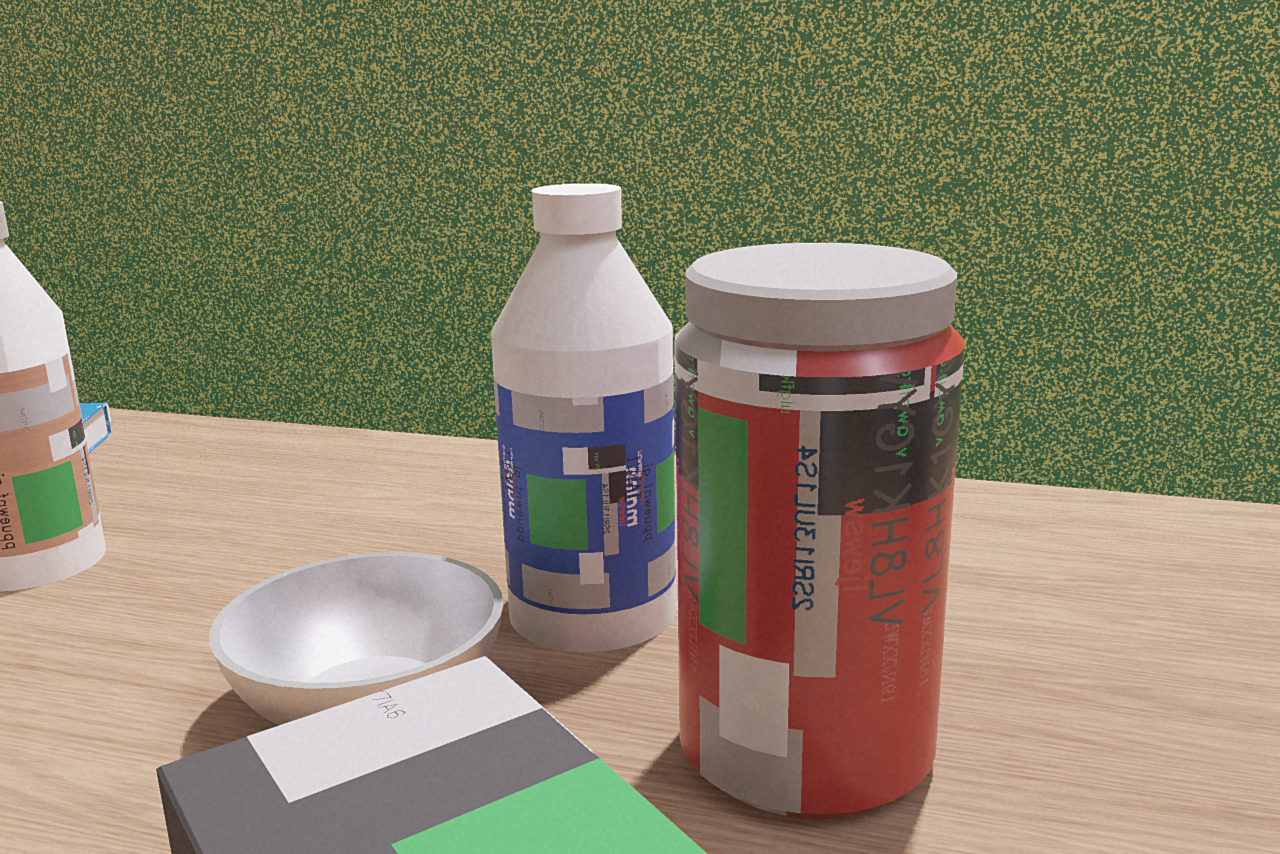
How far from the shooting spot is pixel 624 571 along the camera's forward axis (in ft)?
1.315

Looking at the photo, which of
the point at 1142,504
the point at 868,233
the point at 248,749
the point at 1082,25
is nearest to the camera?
the point at 248,749

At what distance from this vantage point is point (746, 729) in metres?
0.309

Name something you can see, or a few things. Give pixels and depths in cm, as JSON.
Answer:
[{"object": "jar", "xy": [814, 520], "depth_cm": 28.3}, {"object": "bottle", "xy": [585, 434], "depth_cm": 38.2}]

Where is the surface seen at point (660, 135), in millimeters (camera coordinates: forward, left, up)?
(782, -14, 199)

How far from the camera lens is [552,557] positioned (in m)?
0.398

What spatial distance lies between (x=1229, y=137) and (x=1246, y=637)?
395 mm

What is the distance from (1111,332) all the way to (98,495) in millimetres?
604

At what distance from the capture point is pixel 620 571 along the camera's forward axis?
0.400 meters

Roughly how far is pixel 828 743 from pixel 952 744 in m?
0.067

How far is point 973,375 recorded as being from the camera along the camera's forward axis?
2.530 ft

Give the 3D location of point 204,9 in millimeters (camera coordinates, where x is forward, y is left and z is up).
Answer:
(853, 325, 311)

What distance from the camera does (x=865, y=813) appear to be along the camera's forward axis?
0.320 metres

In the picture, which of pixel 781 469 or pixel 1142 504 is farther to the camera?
pixel 1142 504

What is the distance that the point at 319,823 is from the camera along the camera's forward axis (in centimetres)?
19.5

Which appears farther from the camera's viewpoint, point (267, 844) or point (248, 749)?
point (248, 749)

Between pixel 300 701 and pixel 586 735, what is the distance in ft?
0.289

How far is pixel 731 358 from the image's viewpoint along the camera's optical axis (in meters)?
0.282
